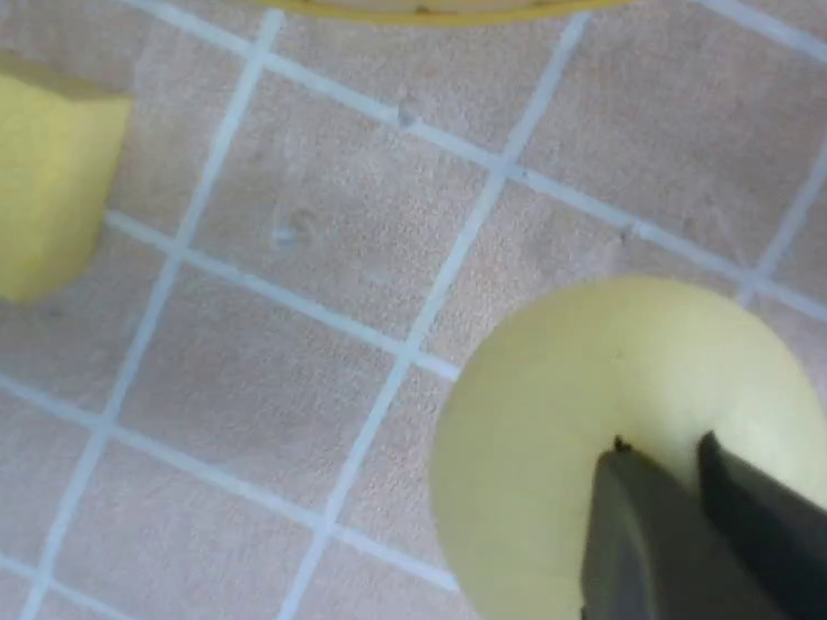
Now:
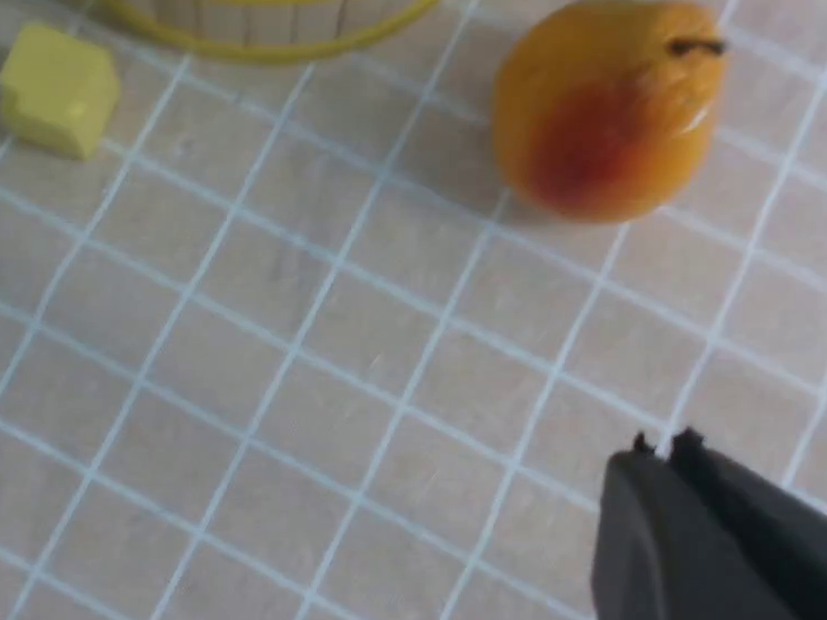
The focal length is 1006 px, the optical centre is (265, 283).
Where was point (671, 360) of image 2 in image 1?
out of view
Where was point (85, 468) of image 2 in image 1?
out of view
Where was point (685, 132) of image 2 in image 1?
out of view
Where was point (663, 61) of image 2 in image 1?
out of view
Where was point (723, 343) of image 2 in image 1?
out of view
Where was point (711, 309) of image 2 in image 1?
out of view
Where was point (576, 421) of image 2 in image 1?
out of view
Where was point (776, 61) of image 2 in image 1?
out of view
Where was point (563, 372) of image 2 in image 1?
out of view
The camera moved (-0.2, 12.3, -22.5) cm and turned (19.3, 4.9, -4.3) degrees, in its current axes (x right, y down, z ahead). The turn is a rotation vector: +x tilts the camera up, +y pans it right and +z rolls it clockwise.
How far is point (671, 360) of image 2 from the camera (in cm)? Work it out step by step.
Same point in image 1: out of view, so can't triangulate
Depth by eye ≈ 37.3 cm
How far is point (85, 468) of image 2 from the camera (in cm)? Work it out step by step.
Same point in image 1: out of view, so can't triangulate
Depth by eye ≈ 38.8 cm
